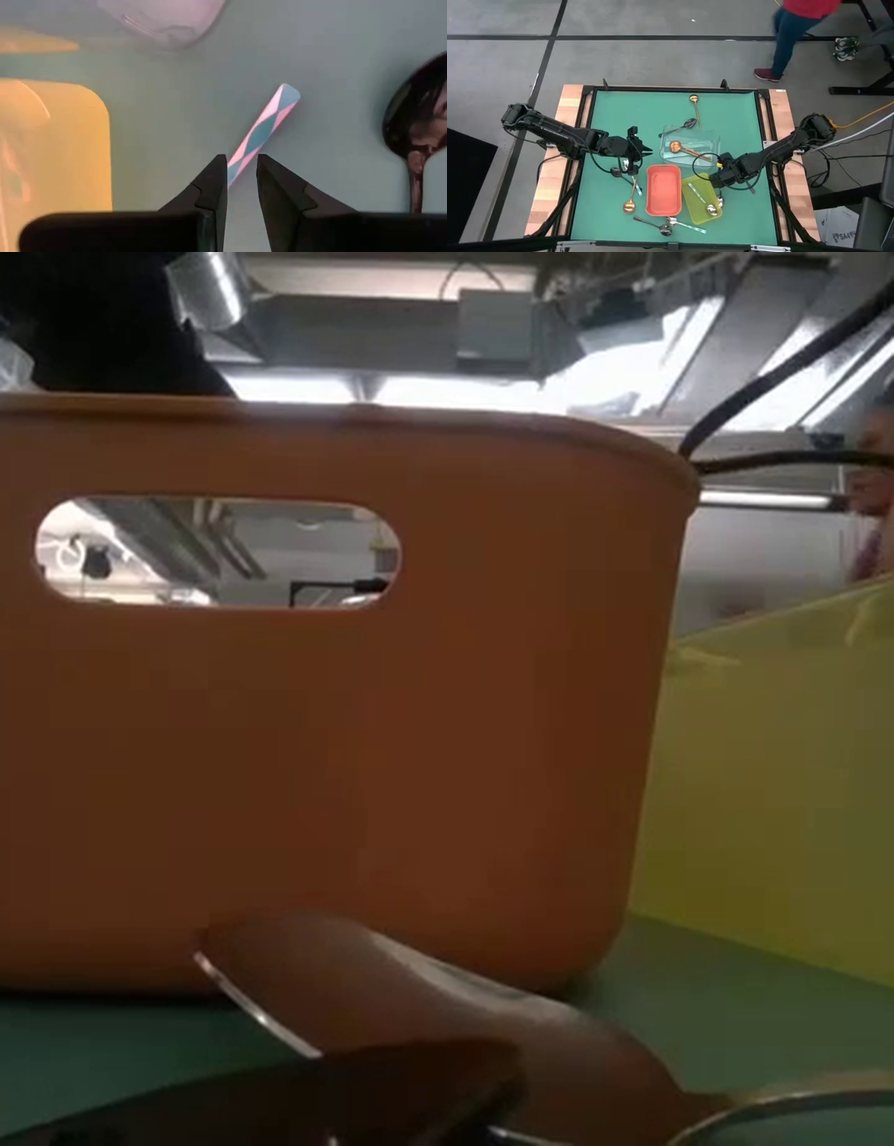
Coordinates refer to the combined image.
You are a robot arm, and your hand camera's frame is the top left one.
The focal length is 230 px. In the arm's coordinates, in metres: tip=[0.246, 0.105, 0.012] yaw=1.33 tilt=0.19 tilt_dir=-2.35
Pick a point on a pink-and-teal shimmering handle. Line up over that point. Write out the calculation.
Pink-and-teal shimmering handle: pixel (269, 122)
Going straight down, the gripper lands at: (246, 150)
Offset right in the image ≈ 0.012 m
Offset up in the image ≈ 0.015 m
Image right, in the arm's axes = (cos(yaw), sin(yaw)) = (cos(1.33), sin(1.33)) = (0.238, 0.971)
Image up, in the arm's axes = (-sin(yaw), cos(yaw)) = (-0.971, 0.238)
Move = offset right × image right + offset up × image up = 0.012 × (0.238, 0.971) + 0.015 × (-0.971, 0.238) = (-0.012, 0.015) m
New position = tip + move = (0.246, 0.105) + (-0.012, 0.015) = (0.234, 0.120) m
Length of the move = √((-0.012)² + 0.015²) = 0.019 m
Lined up already (within 0.02 m)? 0.019 < 0.02, so yes
